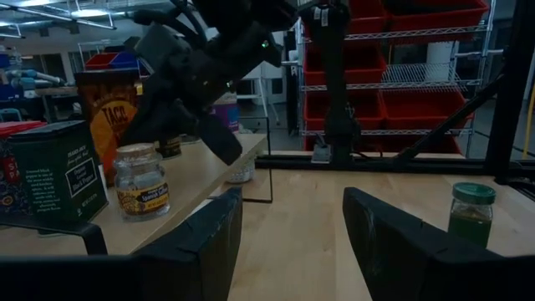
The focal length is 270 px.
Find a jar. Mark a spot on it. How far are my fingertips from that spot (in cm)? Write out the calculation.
Where the fingertips would meet: at (294, 200), depth ≈ 11.0 cm
Jar: at (142, 188), depth ≈ 21.4 cm
Forward = object depth − fingertip depth = 21.4 − 11.0 = 10.4 cm
Right of the fingertips ≈ -11.1 cm
Down from the fingertips ≈ 0.9 cm
Distance = √(forward² + right² + down²) = √(10.4² + (-11.1)² + 0.9²) = 15.2 cm
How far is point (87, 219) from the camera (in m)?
0.222
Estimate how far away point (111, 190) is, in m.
0.284
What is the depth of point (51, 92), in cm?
304.0
